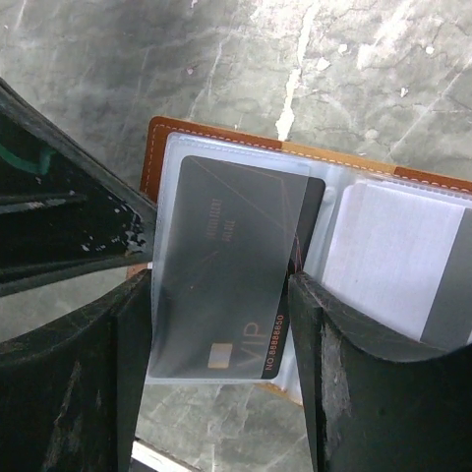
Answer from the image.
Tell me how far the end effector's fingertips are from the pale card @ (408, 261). 6.4cm
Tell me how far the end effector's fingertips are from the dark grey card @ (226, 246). 1.5cm
